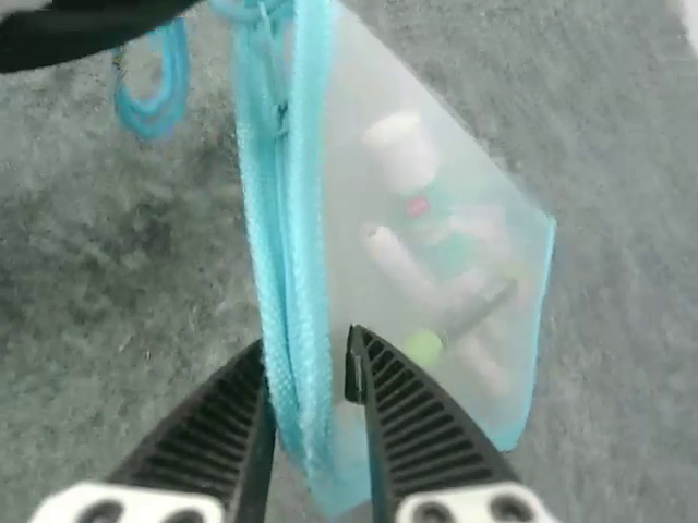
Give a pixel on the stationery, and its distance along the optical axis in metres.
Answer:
[425, 251], 0.246 metres

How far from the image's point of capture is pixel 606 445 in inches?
11.07

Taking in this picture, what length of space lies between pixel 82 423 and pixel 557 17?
0.37 meters

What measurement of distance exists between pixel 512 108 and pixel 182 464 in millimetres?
289

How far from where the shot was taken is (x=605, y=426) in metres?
0.28

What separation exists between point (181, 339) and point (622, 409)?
25.0 centimetres

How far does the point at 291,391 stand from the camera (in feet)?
0.37

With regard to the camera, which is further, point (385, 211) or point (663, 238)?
point (663, 238)

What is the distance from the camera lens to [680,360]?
0.31 m

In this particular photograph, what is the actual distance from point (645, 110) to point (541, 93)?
0.09 meters

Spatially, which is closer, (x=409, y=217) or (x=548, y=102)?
(x=409, y=217)

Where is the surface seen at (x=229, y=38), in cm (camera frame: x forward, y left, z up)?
(26.2, 6.9, 11.9)

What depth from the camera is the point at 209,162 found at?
246 mm

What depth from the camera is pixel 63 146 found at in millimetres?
228

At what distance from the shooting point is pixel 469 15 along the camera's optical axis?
314mm

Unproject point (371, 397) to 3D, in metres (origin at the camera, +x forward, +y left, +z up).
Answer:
(0.107, -0.003, -0.029)

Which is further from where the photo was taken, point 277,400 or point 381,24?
point 381,24

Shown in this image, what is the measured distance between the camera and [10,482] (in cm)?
19.7
